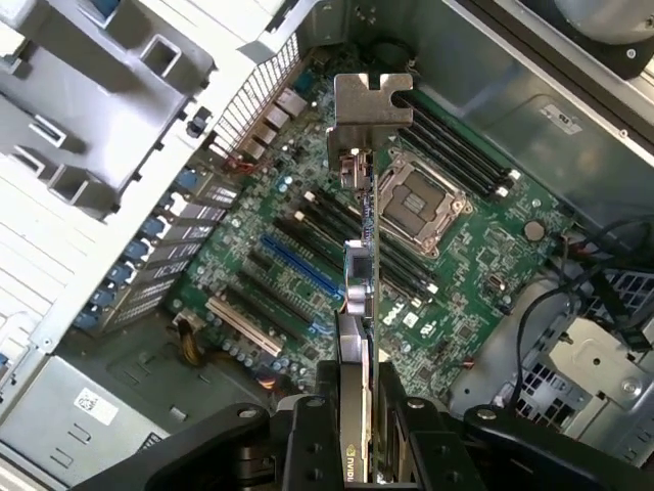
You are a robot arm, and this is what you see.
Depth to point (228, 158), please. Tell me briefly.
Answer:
Approximately 357 millimeters.
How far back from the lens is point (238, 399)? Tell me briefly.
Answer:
Approximately 357 millimeters.
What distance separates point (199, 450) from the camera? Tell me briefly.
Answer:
Looks like 89 millimeters.
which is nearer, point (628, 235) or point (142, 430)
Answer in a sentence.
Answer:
Pretty sure it's point (142, 430).
